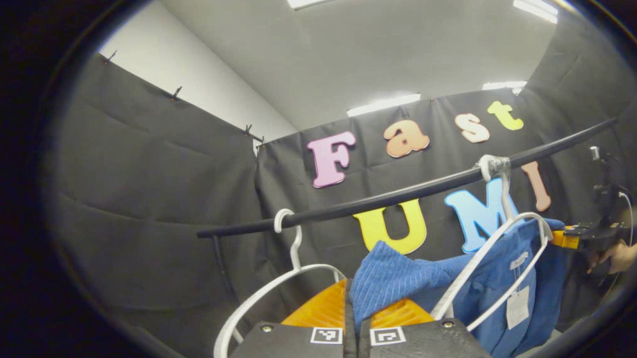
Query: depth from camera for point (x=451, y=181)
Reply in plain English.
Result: Its depth is about 0.196m.
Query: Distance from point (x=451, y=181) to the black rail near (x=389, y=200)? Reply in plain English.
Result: That's roughly 0.080m.
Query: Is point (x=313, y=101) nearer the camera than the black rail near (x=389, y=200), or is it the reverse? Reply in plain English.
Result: the black rail near (x=389, y=200)
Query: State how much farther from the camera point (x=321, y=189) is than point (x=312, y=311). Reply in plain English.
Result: Roughly 1.005m farther from the camera.
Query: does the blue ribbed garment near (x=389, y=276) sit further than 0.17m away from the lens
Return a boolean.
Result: False
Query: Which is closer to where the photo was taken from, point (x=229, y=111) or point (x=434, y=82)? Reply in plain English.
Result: Point (x=229, y=111) is the nearer one.
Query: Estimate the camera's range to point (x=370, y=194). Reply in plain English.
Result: Roughly 0.975m from the viewpoint.
